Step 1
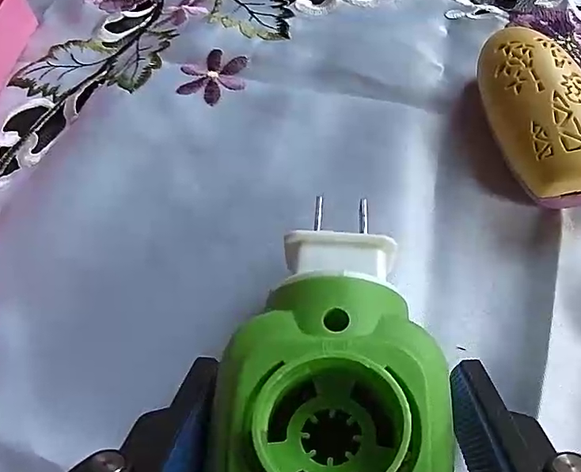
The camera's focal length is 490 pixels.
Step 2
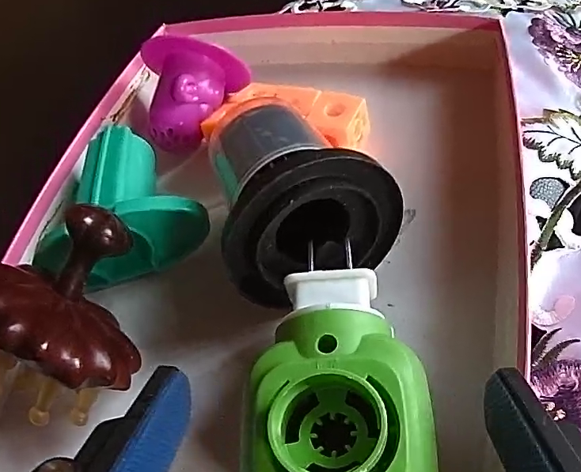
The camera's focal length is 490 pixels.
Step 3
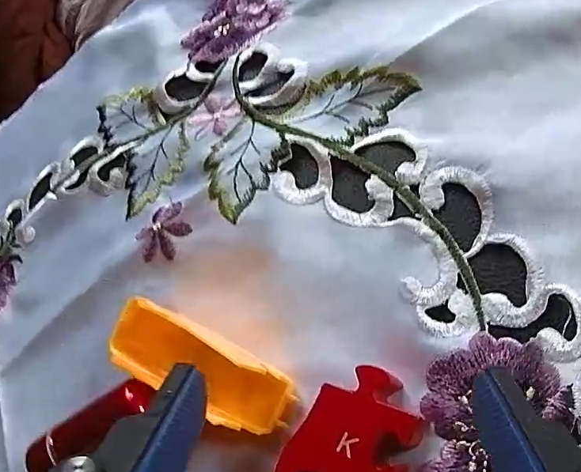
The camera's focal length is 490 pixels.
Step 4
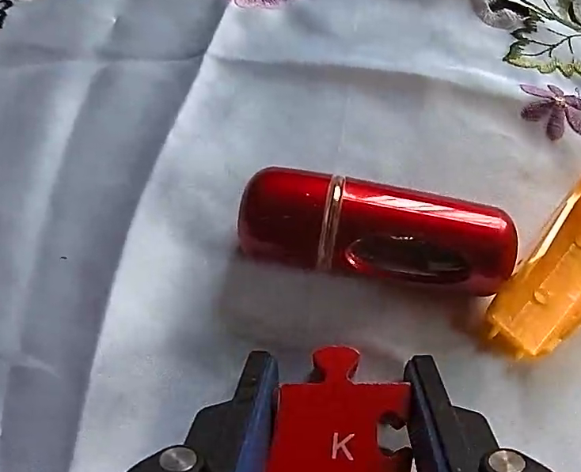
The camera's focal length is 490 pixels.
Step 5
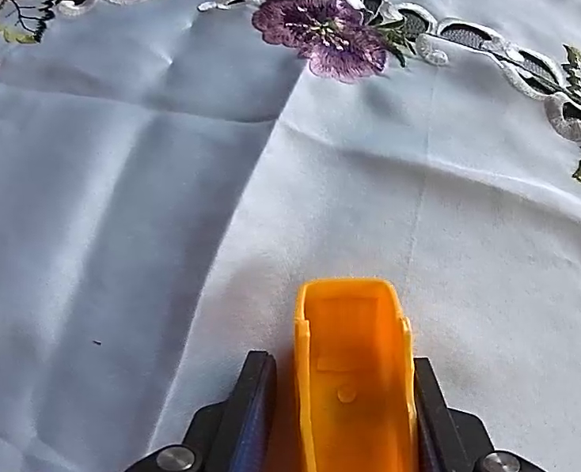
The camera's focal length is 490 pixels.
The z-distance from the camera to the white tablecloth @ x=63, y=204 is 0.138 meters.
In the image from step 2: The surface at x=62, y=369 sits 0.121 meters from the camera.
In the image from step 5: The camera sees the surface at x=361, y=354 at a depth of 0.103 meters.
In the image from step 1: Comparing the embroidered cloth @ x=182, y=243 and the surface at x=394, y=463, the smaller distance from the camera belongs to the surface at x=394, y=463.
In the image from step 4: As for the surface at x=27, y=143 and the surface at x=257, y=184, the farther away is the surface at x=27, y=143.
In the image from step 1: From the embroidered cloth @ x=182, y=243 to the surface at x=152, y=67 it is 0.084 meters.
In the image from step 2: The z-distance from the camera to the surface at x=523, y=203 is 0.139 meters.
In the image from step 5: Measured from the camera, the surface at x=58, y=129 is 0.153 meters away.
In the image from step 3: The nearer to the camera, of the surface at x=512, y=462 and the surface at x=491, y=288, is the surface at x=512, y=462.
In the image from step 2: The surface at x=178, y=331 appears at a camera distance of 0.172 meters.
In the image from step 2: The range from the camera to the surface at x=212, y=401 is 0.154 meters.
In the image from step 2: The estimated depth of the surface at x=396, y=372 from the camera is 0.112 meters.
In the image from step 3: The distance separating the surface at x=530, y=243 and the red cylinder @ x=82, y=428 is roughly 0.166 meters.
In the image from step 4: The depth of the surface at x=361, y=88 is 0.161 meters.
